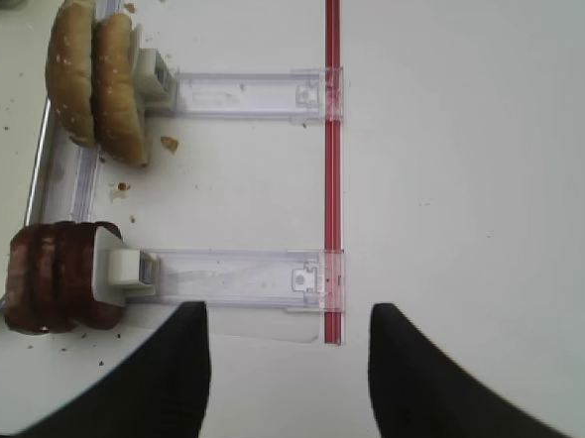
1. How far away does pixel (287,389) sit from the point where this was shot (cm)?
Pixel (287,389) sits about 28.4 cm away.
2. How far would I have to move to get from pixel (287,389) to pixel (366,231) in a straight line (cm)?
Close to 10.6 cm.
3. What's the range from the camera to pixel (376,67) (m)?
About 0.338 m from the camera.
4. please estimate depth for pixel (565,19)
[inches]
13.6 in from the camera.
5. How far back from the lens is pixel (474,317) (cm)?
29.2 cm from the camera.
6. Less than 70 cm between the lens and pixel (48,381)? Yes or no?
Yes
